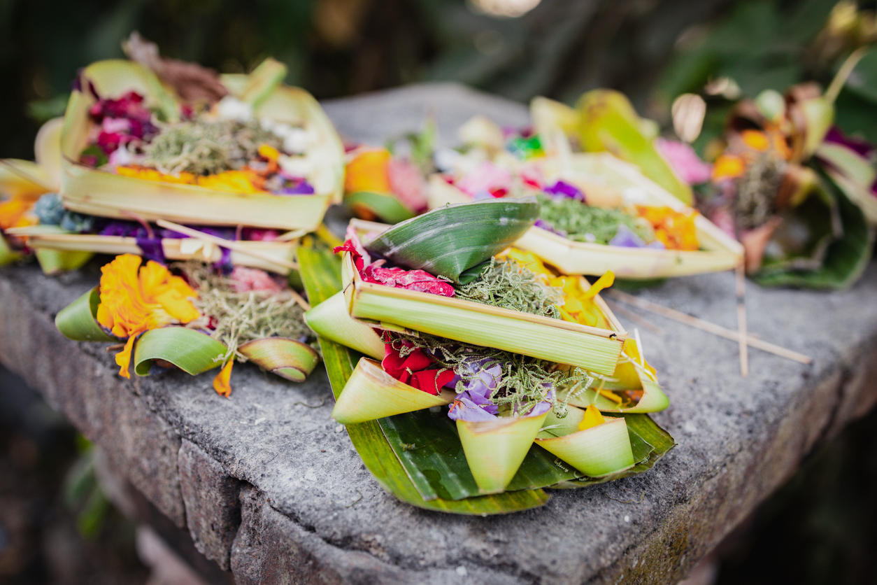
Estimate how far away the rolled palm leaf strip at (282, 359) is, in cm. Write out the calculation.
Edge pixels: (242, 344), (310, 374)
True size ≈ 3.5 cm
Apparent size = √((310 - 242)² + (374 - 344)²) = 74 px
Focal length ≈ 850 px
Distance from the camera = focal length × true size / apparent size = 850 × 3.5 / 74 = 40.2 cm
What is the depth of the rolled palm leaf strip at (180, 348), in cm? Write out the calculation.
Edge pixels: (134, 351), (227, 350)
True size ≈ 4.2 cm
Apparent size = √((227 - 134)² + (351 - 350)²) = 93 px
Distance from the camera = focal length × true size / apparent size = 850 × 4.2 / 93 = 38.4 cm
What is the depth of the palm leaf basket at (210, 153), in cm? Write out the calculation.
Edge pixels: (60, 146), (343, 146)
True size ≈ 14.4 cm
Apparent size = 343 - 60 = 283 px
Distance from the camera = focal length × true size / apparent size = 850 × 14.4 / 283 = 43.3 cm
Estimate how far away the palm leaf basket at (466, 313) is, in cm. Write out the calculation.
Edge pixels: (342, 272), (626, 337)
True size ≈ 11.9 cm
Apparent size = √((626 - 342)² + (337 - 272)²) = 291 px
Distance from the camera = focal length × true size / apparent size = 850 × 11.9 / 291 = 34.8 cm
